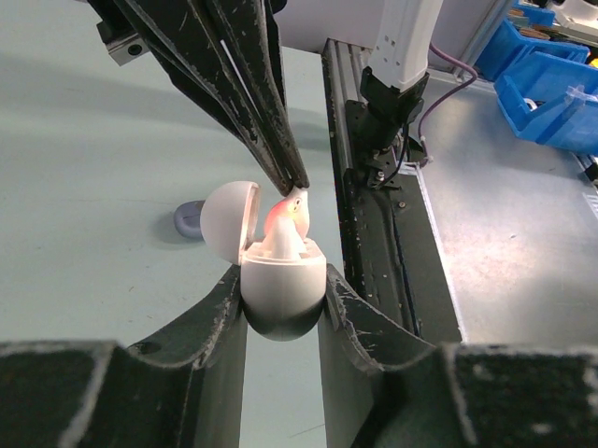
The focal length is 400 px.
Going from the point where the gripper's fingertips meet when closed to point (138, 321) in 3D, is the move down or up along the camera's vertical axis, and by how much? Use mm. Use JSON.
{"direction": "down", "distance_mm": 79}

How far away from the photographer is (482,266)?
0.57m

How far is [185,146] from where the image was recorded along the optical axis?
56.1cm

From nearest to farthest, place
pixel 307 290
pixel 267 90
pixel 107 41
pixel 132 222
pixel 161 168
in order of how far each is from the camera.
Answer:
pixel 307 290
pixel 267 90
pixel 107 41
pixel 132 222
pixel 161 168

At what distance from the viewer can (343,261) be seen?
52.3 centimetres

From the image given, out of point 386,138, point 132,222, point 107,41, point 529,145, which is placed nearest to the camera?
point 107,41

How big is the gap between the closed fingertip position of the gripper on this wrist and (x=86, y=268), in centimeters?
35.0

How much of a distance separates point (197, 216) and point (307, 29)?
1.804 feet

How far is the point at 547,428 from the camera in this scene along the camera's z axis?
3.0 centimetres

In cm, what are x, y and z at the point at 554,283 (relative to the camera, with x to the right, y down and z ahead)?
(37.1, 8.6, 58.8)

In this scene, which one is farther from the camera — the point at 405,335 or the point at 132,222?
the point at 132,222

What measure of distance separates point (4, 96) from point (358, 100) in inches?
21.74

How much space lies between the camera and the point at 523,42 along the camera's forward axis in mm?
833

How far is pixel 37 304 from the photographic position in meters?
0.39

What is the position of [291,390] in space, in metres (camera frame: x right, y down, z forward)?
(-0.008, 0.167, 0.401)

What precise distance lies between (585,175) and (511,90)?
8.61 inches

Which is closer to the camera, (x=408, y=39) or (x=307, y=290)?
(x=307, y=290)

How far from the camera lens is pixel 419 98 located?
548 mm

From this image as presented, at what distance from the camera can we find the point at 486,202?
2.155 ft

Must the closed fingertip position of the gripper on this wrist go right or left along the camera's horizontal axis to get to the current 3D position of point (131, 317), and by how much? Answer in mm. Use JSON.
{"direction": "left", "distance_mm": 165}

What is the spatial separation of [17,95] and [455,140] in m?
0.70

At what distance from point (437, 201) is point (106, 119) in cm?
50.2

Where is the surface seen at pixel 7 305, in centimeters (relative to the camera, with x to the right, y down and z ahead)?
(-28.0, 7.9, 37.7)

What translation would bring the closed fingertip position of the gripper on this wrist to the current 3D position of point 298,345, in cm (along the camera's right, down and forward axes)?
(0.4, 11.2, 28.3)

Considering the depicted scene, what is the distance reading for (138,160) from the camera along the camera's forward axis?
52.5 centimetres

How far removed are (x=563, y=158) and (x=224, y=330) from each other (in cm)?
91.2

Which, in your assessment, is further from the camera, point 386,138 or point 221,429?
point 386,138
